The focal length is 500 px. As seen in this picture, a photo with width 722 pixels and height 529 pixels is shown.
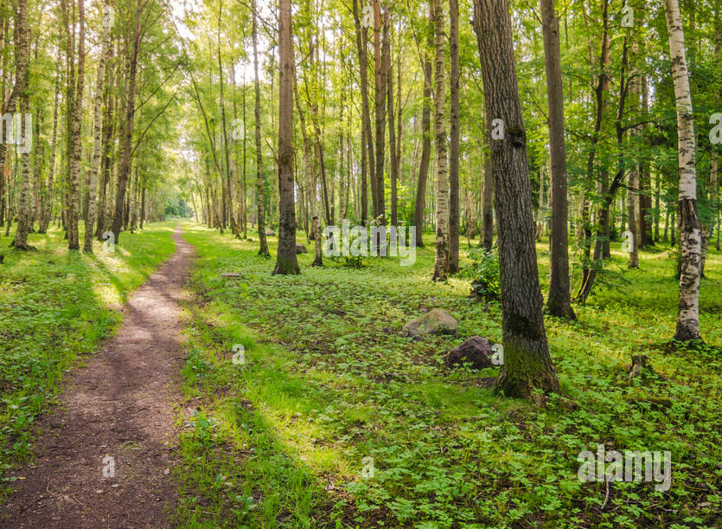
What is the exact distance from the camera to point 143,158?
138ft

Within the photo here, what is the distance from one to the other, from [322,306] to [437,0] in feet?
36.8

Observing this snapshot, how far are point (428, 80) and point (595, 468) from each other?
28.2 metres

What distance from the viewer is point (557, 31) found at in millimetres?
10776

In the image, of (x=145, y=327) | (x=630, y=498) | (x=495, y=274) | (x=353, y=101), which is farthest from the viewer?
(x=353, y=101)

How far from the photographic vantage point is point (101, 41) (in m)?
26.5

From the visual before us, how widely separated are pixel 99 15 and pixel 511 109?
2718cm

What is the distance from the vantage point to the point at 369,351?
949 cm

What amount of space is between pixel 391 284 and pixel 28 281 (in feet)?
35.7

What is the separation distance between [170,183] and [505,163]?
79.2 metres

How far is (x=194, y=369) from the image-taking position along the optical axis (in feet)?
28.2

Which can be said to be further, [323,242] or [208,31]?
[208,31]

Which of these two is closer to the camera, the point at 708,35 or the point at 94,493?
the point at 94,493

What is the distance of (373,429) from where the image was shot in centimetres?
629

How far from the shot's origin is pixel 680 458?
18.1 feet

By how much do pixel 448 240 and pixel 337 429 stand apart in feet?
40.1

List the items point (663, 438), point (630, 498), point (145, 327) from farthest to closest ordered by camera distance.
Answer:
point (145, 327)
point (663, 438)
point (630, 498)

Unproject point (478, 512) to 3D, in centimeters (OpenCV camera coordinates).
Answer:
(109, 229, 447)

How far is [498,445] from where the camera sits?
226 inches

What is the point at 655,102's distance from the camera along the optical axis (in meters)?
16.6

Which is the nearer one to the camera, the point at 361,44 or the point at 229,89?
the point at 361,44

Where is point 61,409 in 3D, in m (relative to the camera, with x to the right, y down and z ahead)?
(-4.16, 2.03, 6.91)

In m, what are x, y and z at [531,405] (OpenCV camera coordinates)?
(2.38, 1.97, 6.80)
